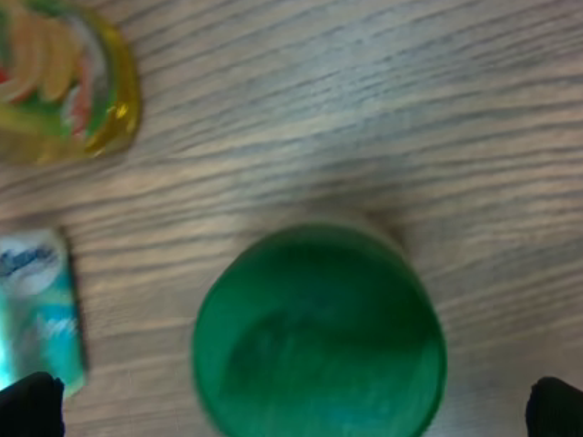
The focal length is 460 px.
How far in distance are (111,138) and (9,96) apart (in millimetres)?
59

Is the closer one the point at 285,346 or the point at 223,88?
the point at 285,346

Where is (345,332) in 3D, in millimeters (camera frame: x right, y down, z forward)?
(13, 28, 111)

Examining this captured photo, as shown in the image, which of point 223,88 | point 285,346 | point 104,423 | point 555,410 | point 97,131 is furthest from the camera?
point 104,423

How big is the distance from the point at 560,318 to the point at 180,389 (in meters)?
0.17

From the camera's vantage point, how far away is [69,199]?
20.8 cm

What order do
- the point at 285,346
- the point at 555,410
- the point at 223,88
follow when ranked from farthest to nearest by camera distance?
1. the point at 223,88
2. the point at 285,346
3. the point at 555,410

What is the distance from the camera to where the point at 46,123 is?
14.4 centimetres

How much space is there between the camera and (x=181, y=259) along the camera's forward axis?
0.20 m

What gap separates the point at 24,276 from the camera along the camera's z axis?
180 millimetres

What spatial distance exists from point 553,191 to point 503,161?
0.92 inches

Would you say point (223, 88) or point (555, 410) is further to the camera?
point (223, 88)

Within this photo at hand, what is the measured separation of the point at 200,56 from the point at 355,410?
15.1 centimetres

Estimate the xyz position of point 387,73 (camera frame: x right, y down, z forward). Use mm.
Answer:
(38, -58, 186)

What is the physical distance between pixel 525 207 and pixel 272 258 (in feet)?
0.40

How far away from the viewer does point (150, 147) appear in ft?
0.66

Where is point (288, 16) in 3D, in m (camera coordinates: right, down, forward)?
(-0.001, -0.082, 0.188)

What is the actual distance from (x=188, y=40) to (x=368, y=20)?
74 mm

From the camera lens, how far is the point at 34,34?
0.442 feet

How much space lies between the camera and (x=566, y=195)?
0.594ft

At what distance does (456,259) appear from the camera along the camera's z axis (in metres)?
0.19

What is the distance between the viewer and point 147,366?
212 mm
